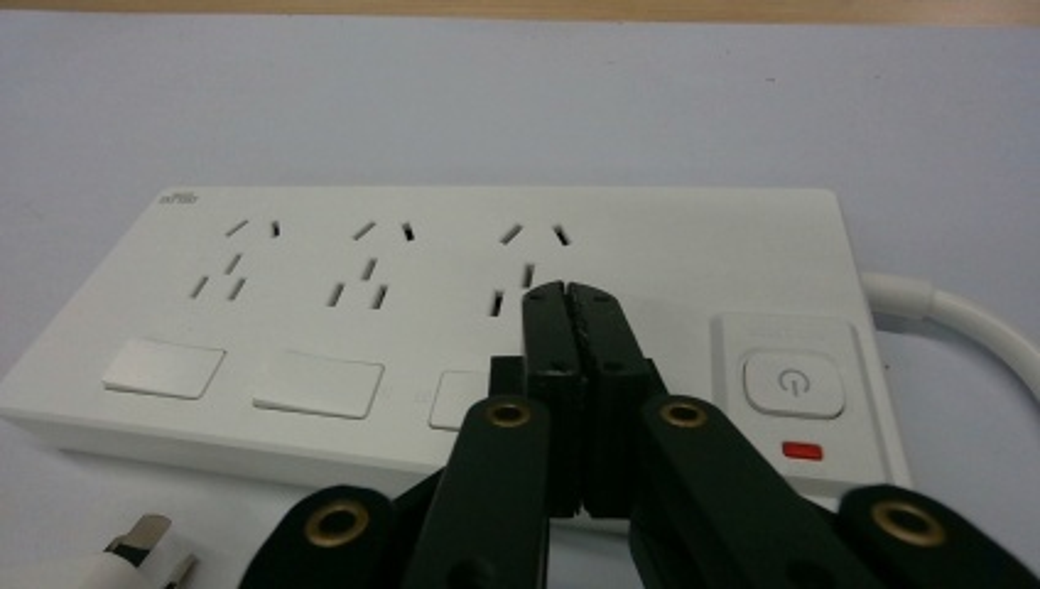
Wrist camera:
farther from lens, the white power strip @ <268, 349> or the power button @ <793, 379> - The white power strip.
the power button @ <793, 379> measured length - 0.7 inches.
